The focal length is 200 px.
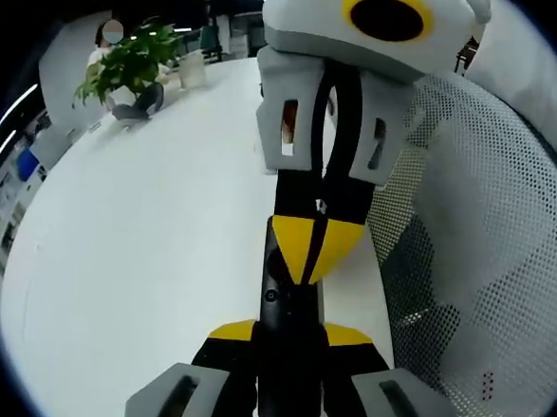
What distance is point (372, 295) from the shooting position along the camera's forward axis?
0.464ft

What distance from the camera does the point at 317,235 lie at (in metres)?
0.123

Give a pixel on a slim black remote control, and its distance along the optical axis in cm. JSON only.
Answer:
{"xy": [287, 358], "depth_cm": 9.3}

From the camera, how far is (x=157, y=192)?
232 millimetres

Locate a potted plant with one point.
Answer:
(130, 64)

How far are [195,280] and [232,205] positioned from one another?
0.087 meters

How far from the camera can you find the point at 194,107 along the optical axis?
1.396 feet

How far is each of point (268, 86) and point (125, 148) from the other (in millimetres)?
426

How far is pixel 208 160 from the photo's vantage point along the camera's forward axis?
10.46 inches

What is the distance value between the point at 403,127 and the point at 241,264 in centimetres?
16.0

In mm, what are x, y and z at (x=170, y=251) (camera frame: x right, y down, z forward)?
(-109, 41, 177)

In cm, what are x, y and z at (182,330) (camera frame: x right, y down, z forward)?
(-8.1, 9.8, 12.9)

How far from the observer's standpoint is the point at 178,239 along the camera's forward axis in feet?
0.609

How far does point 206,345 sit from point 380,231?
0.199 meters

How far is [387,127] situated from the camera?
0.306 ft

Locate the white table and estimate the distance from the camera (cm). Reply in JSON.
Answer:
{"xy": [149, 263], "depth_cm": 16.8}

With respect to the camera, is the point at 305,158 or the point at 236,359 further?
the point at 305,158

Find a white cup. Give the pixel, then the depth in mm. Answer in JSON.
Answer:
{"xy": [194, 68], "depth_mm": 493}

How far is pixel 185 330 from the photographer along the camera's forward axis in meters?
0.129

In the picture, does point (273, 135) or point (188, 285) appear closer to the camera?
point (273, 135)
